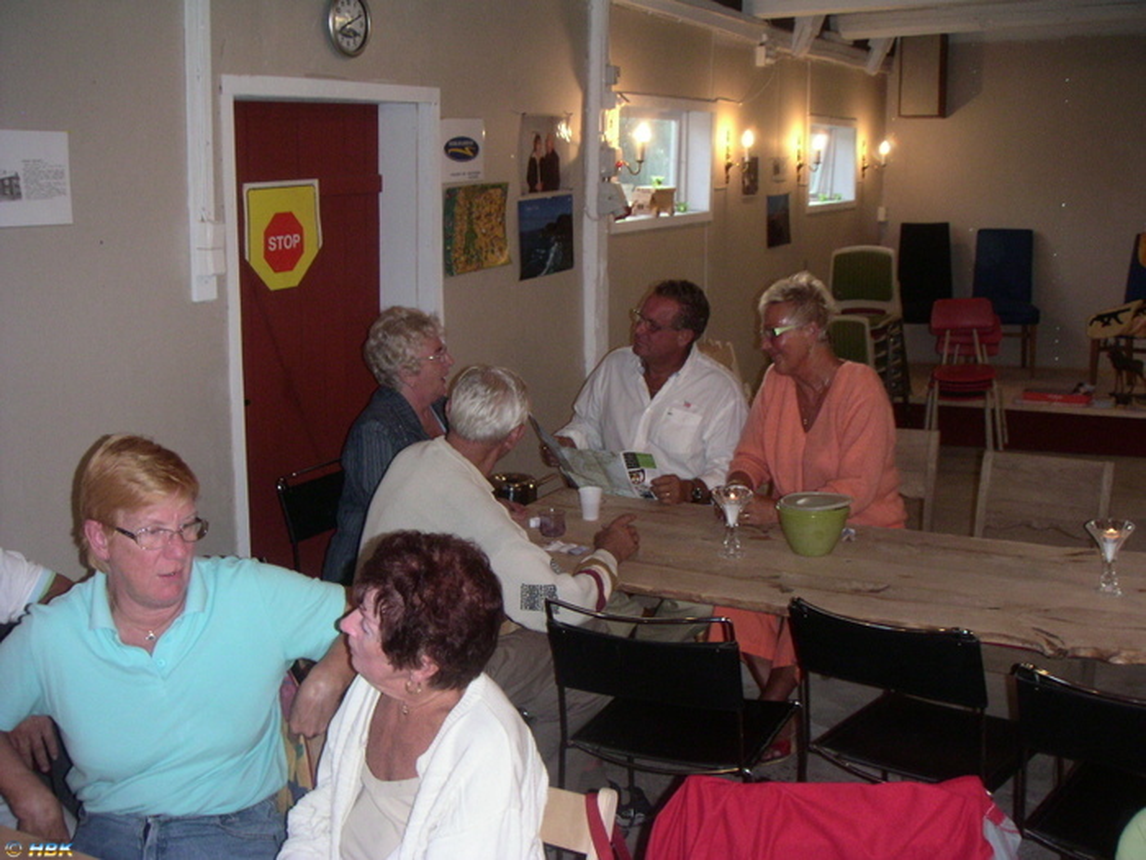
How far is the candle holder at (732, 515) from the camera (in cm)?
314.1
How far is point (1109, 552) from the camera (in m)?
2.866
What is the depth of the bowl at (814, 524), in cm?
317.4
